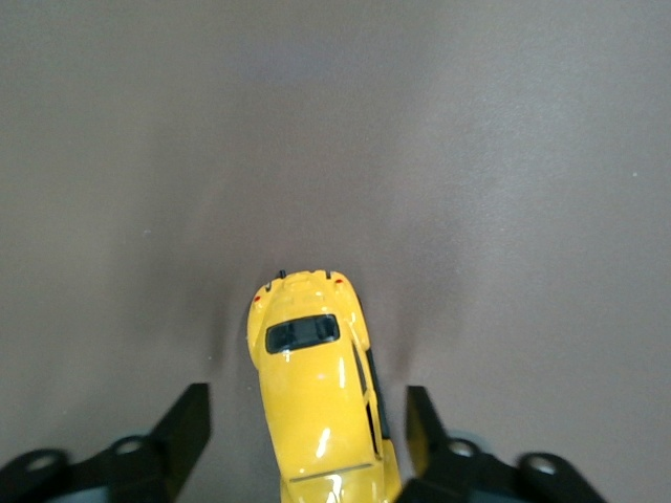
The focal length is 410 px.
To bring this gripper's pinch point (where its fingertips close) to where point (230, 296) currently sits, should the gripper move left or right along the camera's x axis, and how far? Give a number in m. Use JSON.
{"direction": "left", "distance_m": 0.035}

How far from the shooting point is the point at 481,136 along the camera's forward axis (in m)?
0.175

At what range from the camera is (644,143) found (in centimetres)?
17.6

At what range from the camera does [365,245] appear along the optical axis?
0.175 metres

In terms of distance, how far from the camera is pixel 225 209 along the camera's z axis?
0.174 metres

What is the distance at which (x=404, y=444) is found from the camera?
17.4 cm

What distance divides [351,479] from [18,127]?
0.654 ft

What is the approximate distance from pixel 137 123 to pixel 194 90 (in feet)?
0.093

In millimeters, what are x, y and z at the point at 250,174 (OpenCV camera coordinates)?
(-38, -34, 174)

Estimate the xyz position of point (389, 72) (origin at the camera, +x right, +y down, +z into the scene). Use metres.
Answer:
(0.022, -0.078, 0.175)

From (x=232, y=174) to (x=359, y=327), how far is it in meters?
0.084

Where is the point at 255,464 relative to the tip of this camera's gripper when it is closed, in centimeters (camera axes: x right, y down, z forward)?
(-2.5, 3.1, 1.0)

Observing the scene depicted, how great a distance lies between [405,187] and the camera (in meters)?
0.175

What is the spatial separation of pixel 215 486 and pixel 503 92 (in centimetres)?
21.1

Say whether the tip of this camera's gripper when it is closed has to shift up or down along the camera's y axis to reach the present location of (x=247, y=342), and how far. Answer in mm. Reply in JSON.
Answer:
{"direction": "up", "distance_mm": 25}

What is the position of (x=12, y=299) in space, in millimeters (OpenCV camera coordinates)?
(-140, 20, 173)

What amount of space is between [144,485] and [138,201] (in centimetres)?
12.0

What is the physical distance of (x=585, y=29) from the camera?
0.176 meters

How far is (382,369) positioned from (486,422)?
0.051m

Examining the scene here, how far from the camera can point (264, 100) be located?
17.5 cm

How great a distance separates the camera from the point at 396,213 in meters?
0.175

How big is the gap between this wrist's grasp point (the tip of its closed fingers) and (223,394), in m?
0.039
